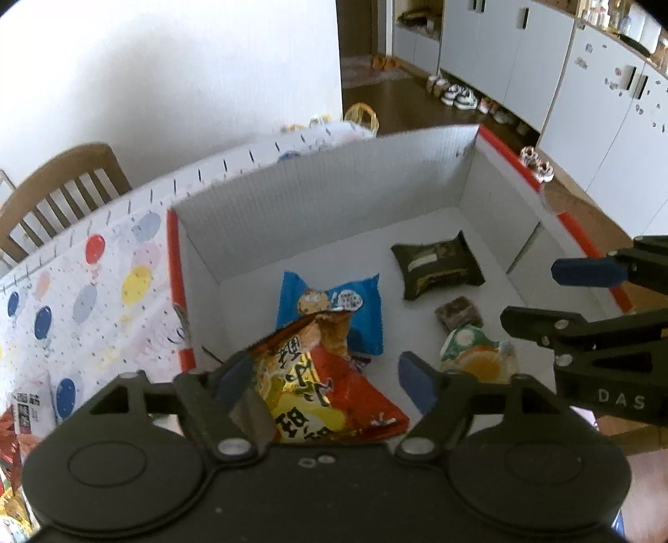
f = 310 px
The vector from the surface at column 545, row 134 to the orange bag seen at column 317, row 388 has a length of 74.7 in.
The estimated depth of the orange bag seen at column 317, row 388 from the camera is 6.7 in.
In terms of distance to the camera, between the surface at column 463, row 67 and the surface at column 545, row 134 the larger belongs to the surface at column 463, row 67.
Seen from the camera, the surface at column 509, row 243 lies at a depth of 10.0 in.
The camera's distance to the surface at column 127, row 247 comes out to 12.8 in.
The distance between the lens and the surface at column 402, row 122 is 66.6 in.
